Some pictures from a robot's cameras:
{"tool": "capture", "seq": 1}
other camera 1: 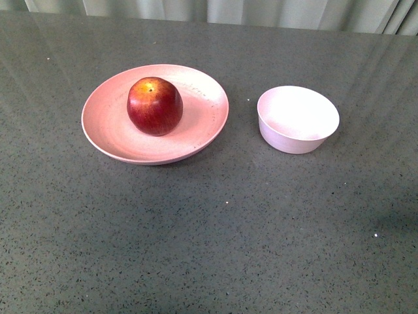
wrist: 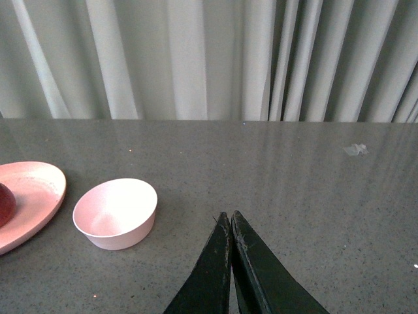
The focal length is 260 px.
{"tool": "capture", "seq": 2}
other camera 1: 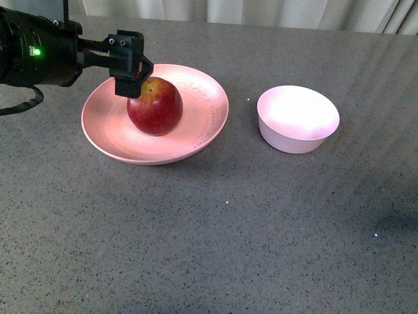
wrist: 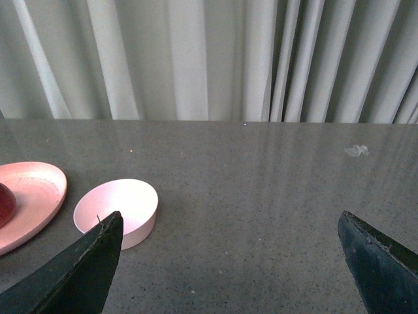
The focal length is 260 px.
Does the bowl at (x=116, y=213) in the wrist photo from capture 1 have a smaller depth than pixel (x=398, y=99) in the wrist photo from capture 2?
yes
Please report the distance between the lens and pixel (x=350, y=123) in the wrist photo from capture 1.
about 29.0 inches
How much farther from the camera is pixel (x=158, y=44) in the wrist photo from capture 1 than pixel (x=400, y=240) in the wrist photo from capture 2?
10.7 inches
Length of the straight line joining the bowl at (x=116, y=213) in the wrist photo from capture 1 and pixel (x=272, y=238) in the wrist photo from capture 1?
about 9.9 inches
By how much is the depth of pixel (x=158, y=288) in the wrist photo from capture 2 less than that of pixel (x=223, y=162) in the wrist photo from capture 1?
9.4 inches
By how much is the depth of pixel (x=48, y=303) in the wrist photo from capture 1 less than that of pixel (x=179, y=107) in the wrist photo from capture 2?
16.7 inches
